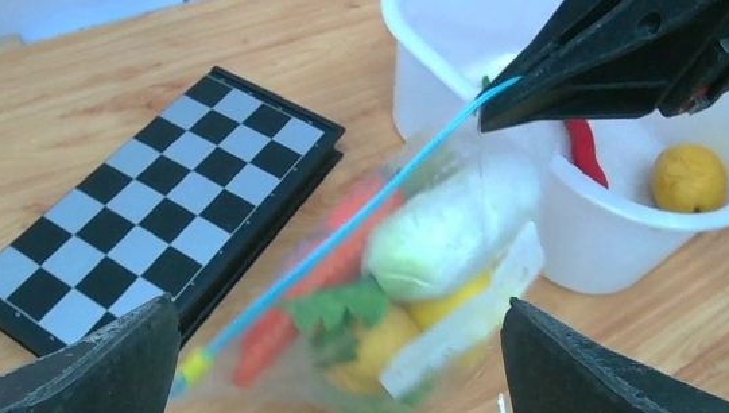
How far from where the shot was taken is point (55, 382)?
8.6 centimetres

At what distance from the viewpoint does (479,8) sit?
2.084 feet

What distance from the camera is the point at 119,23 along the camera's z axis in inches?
27.16

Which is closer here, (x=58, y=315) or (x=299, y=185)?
(x=58, y=315)

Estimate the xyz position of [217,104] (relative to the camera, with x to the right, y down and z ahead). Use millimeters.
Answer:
(-143, -98, 568)

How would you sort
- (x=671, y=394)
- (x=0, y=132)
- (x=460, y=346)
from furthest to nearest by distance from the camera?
(x=0, y=132) → (x=460, y=346) → (x=671, y=394)

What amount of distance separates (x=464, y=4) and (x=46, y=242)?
1.502 feet

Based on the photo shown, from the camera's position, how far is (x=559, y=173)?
0.398 meters

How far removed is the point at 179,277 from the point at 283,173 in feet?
0.438

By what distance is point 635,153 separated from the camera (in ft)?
2.043

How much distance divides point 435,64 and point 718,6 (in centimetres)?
26.1

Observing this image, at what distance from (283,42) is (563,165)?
0.406 metres

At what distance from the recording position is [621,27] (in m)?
0.226

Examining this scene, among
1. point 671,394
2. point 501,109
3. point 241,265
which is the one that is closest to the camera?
point 671,394

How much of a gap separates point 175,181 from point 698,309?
1.563 ft

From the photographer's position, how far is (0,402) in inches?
3.06

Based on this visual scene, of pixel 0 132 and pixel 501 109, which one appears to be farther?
pixel 0 132

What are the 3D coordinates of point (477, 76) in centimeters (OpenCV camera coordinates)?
(12.8, -14.7, 67.7)

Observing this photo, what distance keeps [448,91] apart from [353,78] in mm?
218

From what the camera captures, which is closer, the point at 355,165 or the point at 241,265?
the point at 241,265

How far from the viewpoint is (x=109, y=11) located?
2.306 ft

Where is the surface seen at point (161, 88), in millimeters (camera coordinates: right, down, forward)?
(-220, -127, 629)

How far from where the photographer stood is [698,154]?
555 millimetres
